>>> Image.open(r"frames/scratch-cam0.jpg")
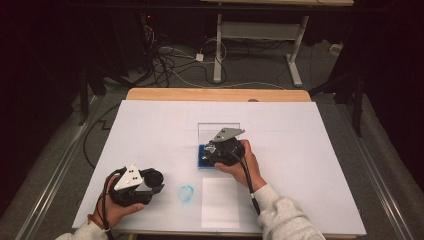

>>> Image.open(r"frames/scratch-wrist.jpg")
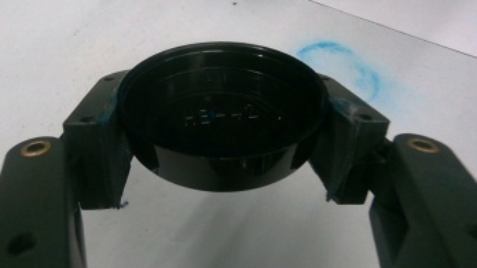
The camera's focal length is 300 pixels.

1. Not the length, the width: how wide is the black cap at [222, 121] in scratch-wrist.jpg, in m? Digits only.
0.058
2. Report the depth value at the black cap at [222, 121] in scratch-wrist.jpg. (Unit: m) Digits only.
0.102
